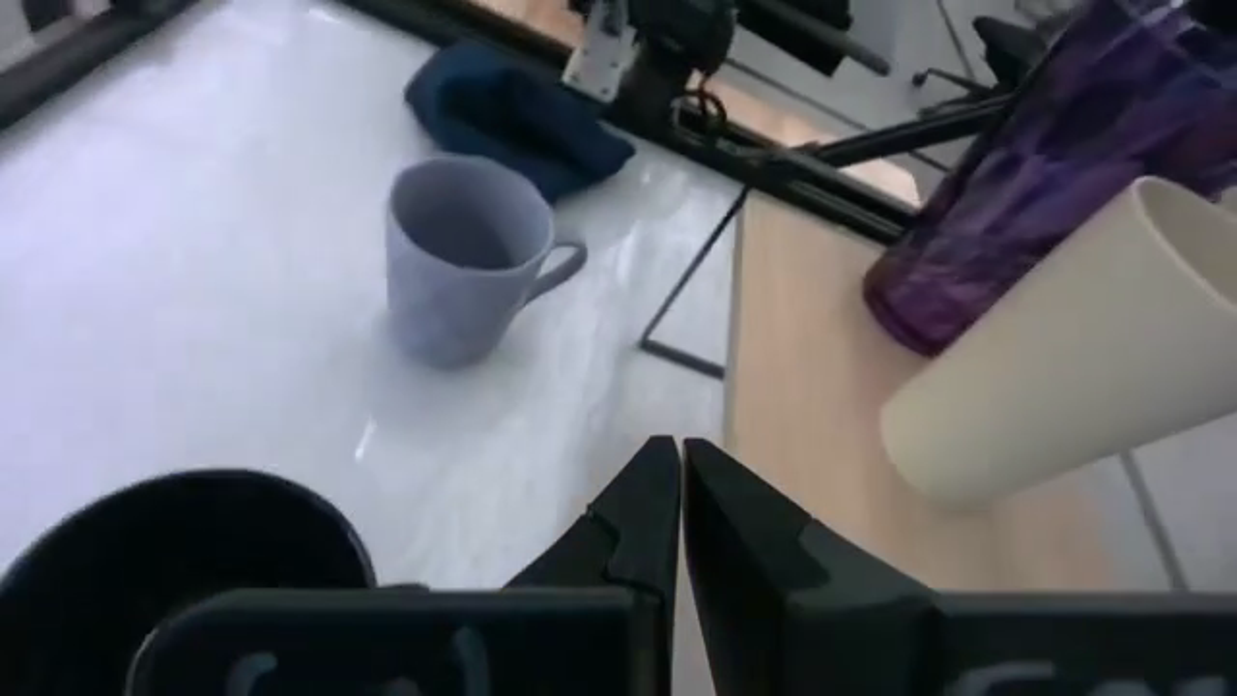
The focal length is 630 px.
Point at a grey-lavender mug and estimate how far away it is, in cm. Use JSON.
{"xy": [470, 213], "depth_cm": 38.2}
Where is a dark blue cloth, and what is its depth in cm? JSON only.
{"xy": [499, 115], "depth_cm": 48.7}
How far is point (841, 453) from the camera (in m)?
0.272
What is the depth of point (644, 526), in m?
0.070
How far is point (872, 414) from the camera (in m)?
0.291
